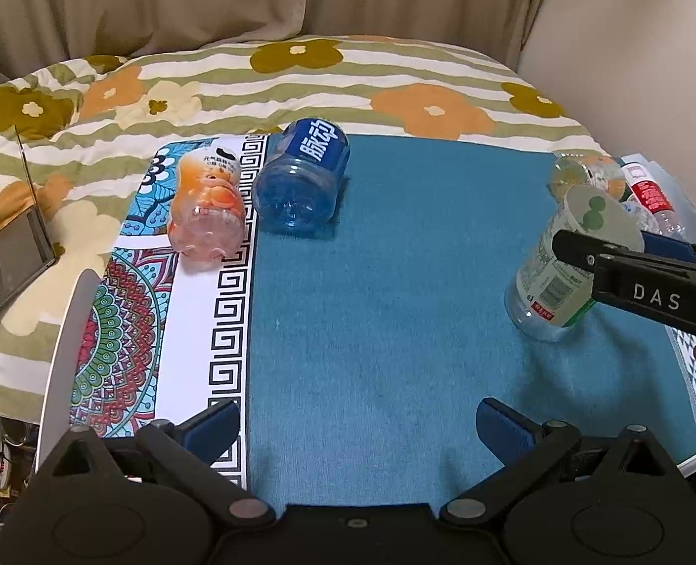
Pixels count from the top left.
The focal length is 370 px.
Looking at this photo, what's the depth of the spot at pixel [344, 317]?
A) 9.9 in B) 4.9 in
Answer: A
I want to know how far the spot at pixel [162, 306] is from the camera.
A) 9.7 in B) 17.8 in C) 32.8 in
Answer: A
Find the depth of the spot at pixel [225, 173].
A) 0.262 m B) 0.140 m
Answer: A
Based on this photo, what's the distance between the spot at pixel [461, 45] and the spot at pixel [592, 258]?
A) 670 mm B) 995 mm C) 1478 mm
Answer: C
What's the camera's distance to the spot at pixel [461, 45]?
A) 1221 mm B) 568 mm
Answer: A
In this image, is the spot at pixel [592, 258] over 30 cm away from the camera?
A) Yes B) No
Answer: B
